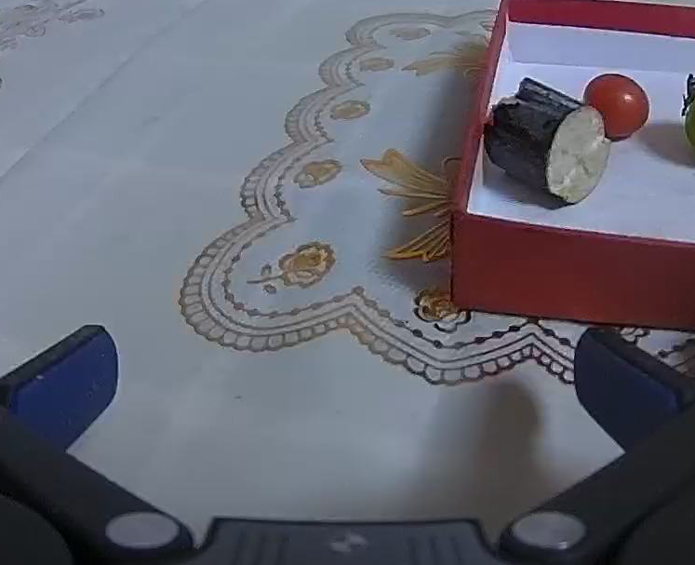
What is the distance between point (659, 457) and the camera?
0.077 metres

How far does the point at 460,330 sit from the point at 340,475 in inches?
2.24

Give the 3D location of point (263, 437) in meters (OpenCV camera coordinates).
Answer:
(-0.021, 0.039, 0.173)

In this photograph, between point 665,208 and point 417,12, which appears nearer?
point 665,208

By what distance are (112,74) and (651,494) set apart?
0.363 meters

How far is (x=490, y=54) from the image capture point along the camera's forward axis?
0.263 metres

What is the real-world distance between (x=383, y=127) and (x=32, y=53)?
263 mm

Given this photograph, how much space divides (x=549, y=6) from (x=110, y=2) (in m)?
0.328

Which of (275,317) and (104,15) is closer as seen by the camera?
(275,317)

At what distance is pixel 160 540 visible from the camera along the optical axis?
0.066 metres

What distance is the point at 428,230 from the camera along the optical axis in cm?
23.0

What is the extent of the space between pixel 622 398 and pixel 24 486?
0.307ft

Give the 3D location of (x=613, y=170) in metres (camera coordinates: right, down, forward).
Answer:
(0.101, -0.040, 0.248)

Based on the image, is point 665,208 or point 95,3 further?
point 95,3

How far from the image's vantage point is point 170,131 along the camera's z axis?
0.301 m

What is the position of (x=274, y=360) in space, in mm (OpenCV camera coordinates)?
(-20, 22, 192)

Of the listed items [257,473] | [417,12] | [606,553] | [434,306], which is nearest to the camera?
[606,553]

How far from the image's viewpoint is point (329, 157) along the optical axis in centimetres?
27.1

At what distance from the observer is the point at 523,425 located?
0.169m

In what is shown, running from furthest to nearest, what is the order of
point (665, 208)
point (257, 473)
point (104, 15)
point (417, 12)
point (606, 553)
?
point (104, 15) > point (417, 12) > point (665, 208) > point (257, 473) > point (606, 553)

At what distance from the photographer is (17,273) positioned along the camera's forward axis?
0.751 ft

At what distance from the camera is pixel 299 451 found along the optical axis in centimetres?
16.8

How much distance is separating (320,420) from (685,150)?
183 millimetres
